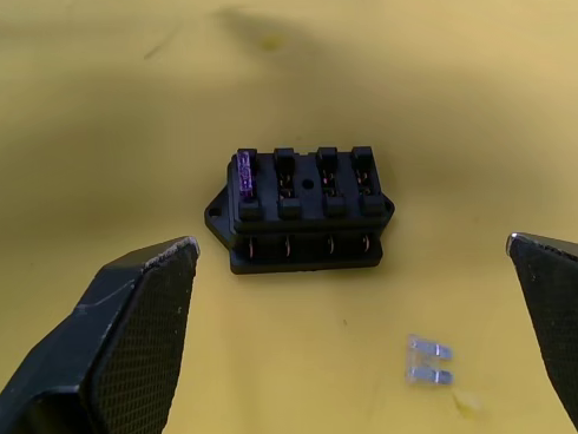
Quick one: depth of the purple fuse seen at column 245, row 175? In meters, please. Leave out the unit. -> 0.185
If I'm looking through this camera, how far away is the black fuse box seen at column 299, row 208? In meters, please. Leave out the unit. -> 0.179
distance camera the spot at pixel column 435, row 427
In meters, please. Leave out the unit. -> 0.164
I'd like the distance from the camera to the spot at pixel column 316, row 316. In meters, please. Leave out the unit. -> 0.186
